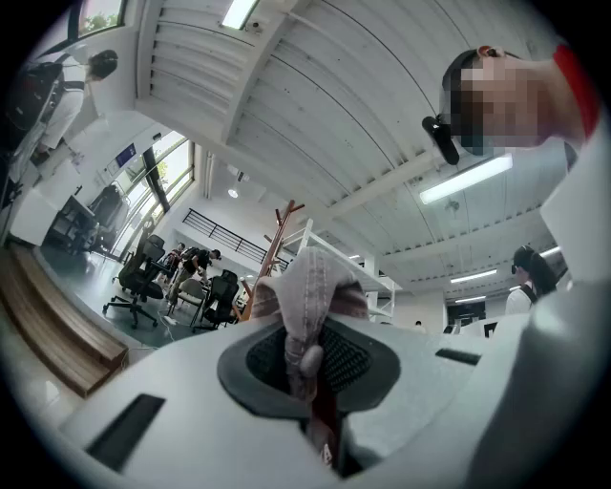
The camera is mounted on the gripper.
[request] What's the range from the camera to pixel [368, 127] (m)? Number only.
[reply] 1.287
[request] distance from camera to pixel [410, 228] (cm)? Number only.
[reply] 243.4
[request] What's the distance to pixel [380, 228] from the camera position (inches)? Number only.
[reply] 106.3
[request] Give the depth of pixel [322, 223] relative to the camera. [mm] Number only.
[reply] 2600
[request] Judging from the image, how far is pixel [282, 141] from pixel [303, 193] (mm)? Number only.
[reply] 841
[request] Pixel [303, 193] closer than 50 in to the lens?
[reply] no
